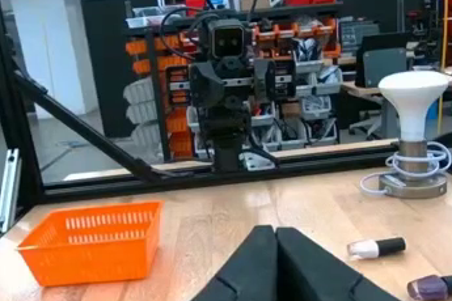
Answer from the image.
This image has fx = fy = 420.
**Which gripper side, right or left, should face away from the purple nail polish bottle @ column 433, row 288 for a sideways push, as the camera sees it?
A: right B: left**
B

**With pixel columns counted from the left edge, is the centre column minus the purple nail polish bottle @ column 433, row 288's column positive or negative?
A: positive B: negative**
B

